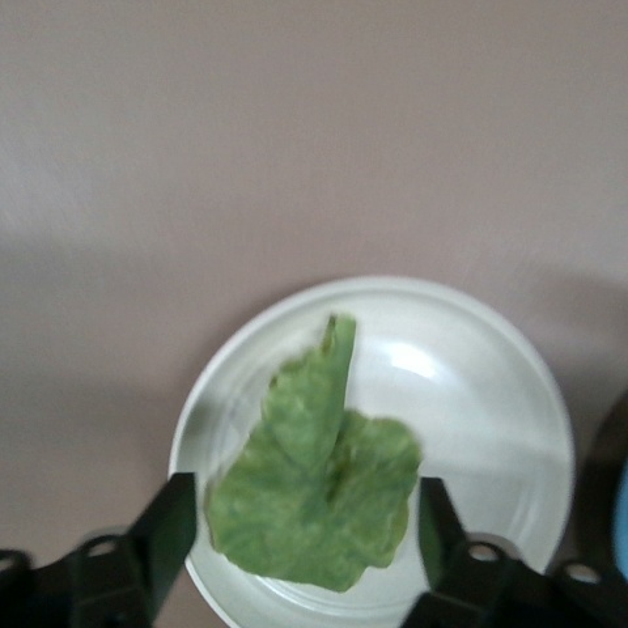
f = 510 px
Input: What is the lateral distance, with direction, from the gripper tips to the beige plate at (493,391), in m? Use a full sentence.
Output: The side-to-side move that centers the gripper on the beige plate at (493,391) is 0.091m right.
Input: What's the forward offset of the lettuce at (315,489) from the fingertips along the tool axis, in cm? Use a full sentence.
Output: The lettuce at (315,489) lies ahead of the gripper tips, along the gripper axis, by 8.5cm.
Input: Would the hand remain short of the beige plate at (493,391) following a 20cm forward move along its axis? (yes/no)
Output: No
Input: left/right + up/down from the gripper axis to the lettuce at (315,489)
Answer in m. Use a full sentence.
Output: To center the lettuce at (315,489) on the tool axis, the gripper moves 0.001m left and 0.030m down.
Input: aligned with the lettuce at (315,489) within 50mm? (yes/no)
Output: Yes
